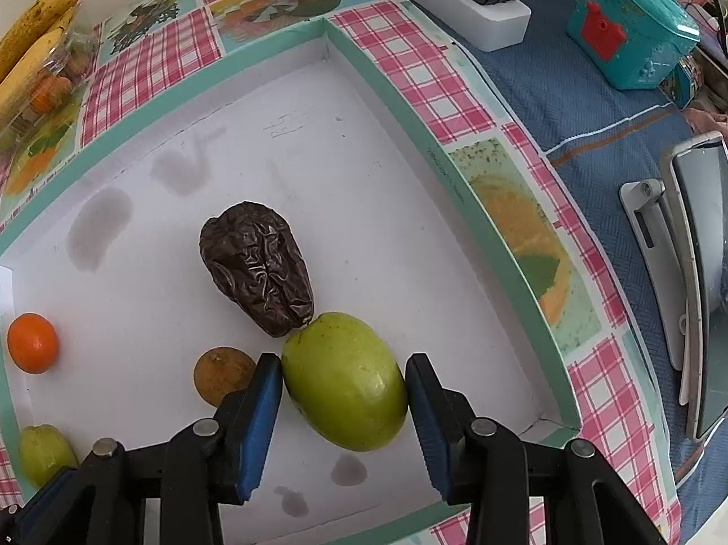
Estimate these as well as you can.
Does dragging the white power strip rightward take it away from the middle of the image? yes
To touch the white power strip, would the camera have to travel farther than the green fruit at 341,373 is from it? yes
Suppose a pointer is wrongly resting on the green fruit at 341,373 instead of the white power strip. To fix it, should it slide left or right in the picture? right
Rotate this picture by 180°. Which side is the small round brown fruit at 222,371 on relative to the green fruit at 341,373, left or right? right
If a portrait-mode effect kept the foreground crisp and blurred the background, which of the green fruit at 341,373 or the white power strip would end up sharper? the green fruit
